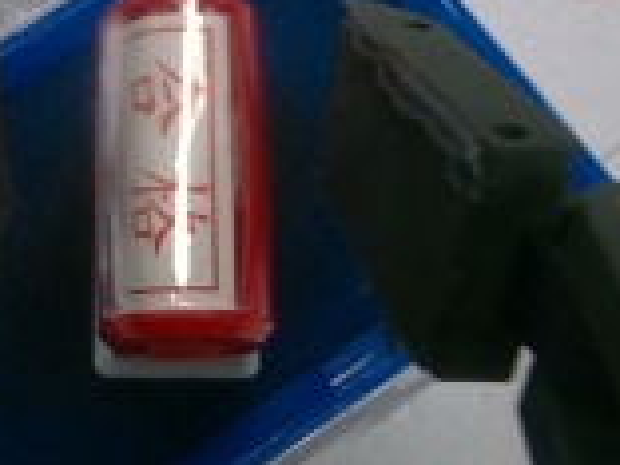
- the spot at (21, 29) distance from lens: 14.1 cm
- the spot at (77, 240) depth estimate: 13.9 cm
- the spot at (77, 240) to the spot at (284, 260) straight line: 3.4 cm
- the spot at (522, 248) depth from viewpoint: 8.7 cm
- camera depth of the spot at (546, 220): 8.7 cm
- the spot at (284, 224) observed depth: 14.6 cm
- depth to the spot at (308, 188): 14.8 cm
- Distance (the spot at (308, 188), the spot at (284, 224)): 0.7 cm
